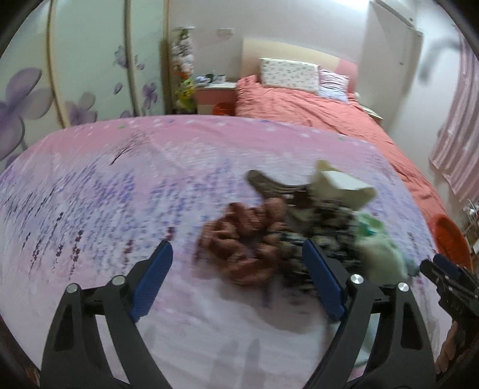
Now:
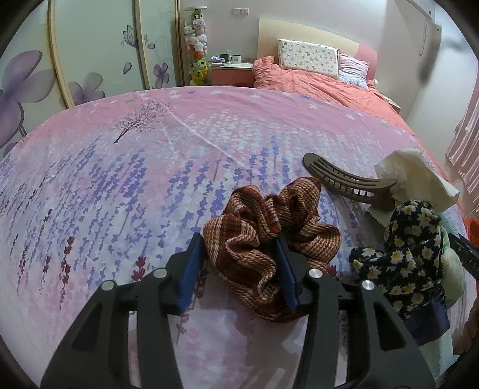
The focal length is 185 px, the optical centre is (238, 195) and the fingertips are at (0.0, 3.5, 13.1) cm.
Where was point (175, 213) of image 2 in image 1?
[153, 213]
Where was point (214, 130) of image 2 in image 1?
[184, 155]
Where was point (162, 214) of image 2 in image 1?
[145, 214]
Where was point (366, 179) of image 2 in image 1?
[290, 186]
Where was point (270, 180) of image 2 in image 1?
[218, 191]
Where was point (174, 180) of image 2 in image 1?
[154, 192]
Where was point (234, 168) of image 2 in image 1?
[194, 183]
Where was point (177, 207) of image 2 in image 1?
[154, 209]
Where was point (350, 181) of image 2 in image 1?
[279, 189]
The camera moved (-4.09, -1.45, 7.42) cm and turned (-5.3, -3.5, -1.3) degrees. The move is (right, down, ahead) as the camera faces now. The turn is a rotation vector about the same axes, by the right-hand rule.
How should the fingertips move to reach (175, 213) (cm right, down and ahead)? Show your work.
Match in image 1: (153, 213)
Lens distortion: small
With the camera's turn undone = (153, 213) rotated by (5.3, 3.5, 1.3) degrees = (166, 194)
Parallax in y = 194 − 213 = -19 px
Pixels from centre = 194 − 195 = -1 px
Depth = (focal length × move down − pixels from centre × move ahead) ÷ parallax = (185 × (-1.45) − (-1) × 7.42) ÷ (-19) = (-268.25 − (-7.42)) ÷ (-19) = -260.83 ÷ (-19) = 13.7 cm
Right of the camera ≈ -4.8 cm
Down from the camera ≈ 1.4 cm
Offset = (right, down, depth) − fingertips = (-4.8, 1.4, 13.7) − (0.0, 3.5, 13.1) = (-4.8, -2.1, 0.6) cm
Would closing now pinch that exact spot? maybe
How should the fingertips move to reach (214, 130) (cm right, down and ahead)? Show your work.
Match in image 1: (184, 155)
Lens distortion: too large to triangulate
Depth ≈ 21.9 cm
Right of the camera ≈ -3.0 cm
Down from the camera ≈ -8.1 cm
Offset = (right, down, depth) − fingertips = (-3.0, -8.1, 21.9) − (0.0, 3.5, 13.1) = (-3.0, -11.6, 8.8) cm
Would closing now pinch that exact spot? no
